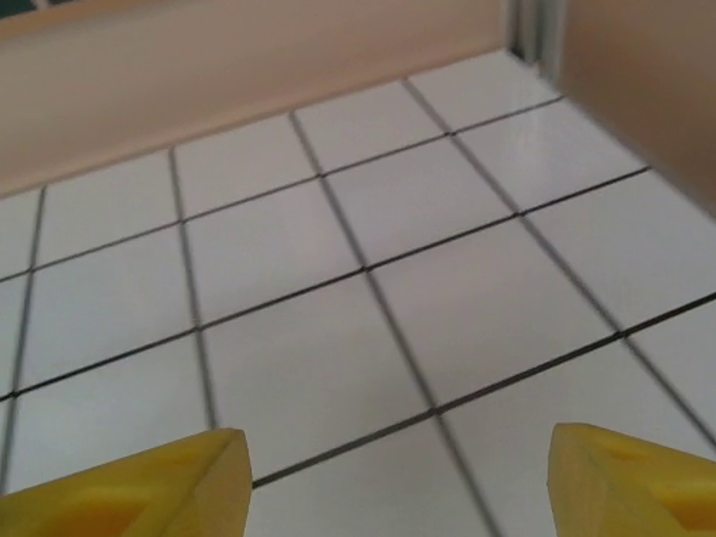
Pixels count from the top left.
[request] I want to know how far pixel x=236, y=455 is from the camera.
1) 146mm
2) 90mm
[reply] 2
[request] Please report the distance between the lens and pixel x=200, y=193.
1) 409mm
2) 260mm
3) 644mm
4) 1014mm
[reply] 1
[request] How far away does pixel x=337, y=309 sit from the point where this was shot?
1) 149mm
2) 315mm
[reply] 2
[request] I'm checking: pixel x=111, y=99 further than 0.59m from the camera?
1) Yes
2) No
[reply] 2
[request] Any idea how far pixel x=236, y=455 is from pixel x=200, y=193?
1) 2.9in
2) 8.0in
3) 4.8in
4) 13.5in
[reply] 4
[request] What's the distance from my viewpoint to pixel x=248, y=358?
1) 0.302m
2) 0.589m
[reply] 1
